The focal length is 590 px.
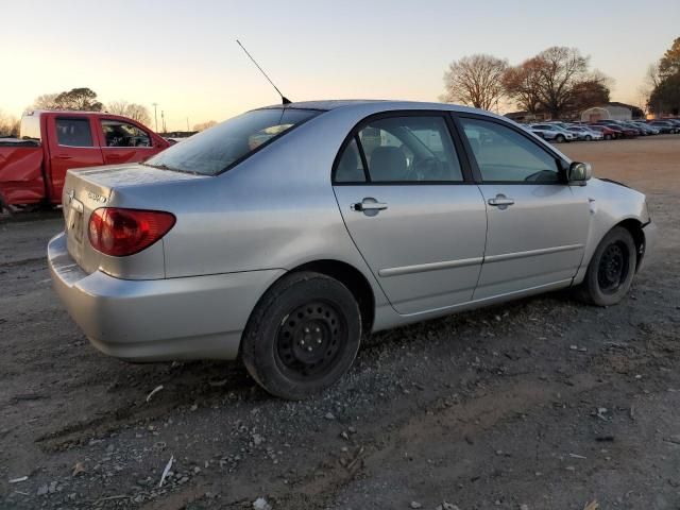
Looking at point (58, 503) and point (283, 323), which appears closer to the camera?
point (58, 503)

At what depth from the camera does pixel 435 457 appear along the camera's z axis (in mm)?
2748

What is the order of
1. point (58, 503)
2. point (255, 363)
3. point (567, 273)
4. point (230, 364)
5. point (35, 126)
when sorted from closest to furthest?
point (58, 503), point (255, 363), point (230, 364), point (567, 273), point (35, 126)

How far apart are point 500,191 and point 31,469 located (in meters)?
3.05

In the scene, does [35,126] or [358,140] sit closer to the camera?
[358,140]

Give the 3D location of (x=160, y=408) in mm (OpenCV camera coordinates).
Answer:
(-955, 819, 3162)

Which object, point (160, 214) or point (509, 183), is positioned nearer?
point (160, 214)

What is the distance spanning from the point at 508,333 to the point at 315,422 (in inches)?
72.5

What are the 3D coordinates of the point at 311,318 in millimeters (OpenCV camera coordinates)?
(-151, 339, 3178)

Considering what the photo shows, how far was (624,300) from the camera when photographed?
16.3 feet

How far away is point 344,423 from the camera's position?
3.04 meters

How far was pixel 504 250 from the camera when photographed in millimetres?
3900

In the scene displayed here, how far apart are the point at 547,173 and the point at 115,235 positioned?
299 cm

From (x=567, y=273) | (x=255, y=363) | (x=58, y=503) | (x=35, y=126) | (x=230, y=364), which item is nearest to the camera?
(x=58, y=503)

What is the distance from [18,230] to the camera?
893cm

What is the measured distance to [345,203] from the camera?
318 cm

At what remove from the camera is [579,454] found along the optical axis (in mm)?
2762

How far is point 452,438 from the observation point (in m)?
2.90

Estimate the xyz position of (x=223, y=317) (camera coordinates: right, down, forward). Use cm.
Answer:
(-56, 30, 285)

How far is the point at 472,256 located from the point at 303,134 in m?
1.33

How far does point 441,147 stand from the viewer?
3771 mm

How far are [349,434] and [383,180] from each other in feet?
4.62

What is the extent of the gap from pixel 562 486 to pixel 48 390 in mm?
2754
